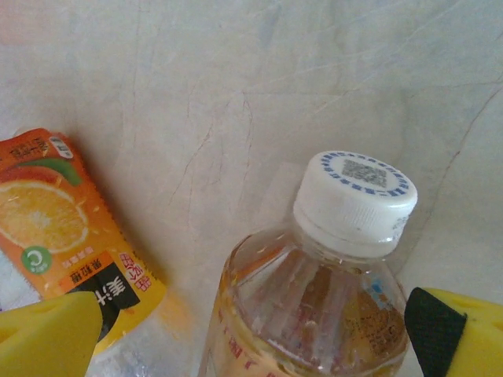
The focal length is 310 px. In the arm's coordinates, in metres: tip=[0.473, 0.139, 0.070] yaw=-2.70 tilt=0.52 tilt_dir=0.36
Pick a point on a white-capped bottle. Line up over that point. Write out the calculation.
White-capped bottle: at (314, 314)
Spot straight below the gripper: (252, 306)
Error right in the picture ≈ 0.018 m
Error up in the picture ≈ 0.003 m
Picture right, in the arm's axes = (cos(yaw), sin(yaw)) = (cos(-2.70), sin(-2.70)) = (-0.904, -0.427)
Picture up, in the arm's axes = (-sin(yaw), cos(yaw)) = (0.427, -0.904)
Move = error right * picture right + error up * picture up = 0.018 * (-0.904, -0.427) + 0.003 * (0.427, -0.904) = (-0.015, -0.010) m
Goal = tip + move = (0.473, 0.139) + (-0.015, -0.010) = (0.458, 0.129) m
Length of the move = sqrt((-0.015)^2 + (-0.010)^2) = 0.018 m
Lined up before moving (within 0.02 m)? 0.018 < 0.02, so yes
